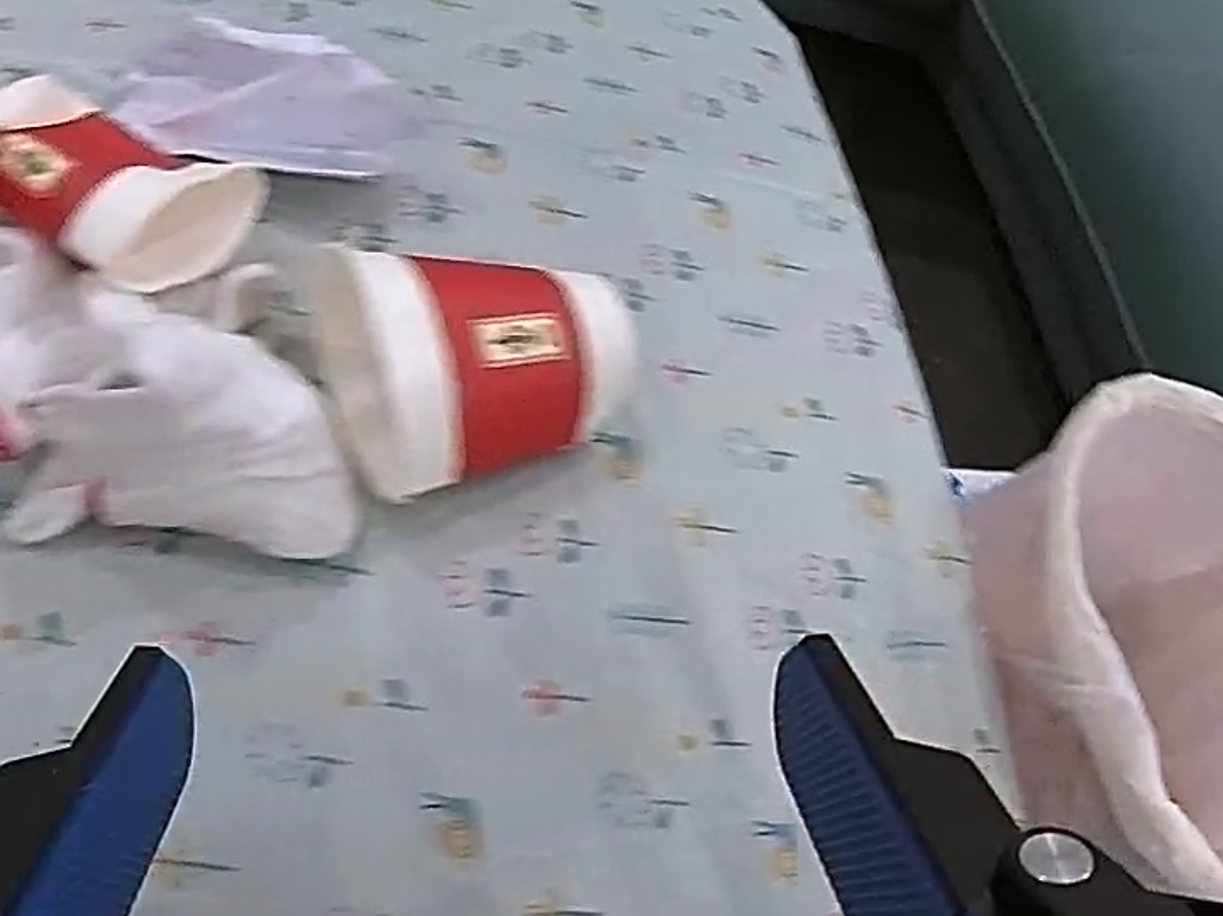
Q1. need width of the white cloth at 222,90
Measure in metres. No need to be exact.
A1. 0.05 m

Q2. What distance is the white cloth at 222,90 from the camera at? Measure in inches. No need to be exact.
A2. It's 15 in away.

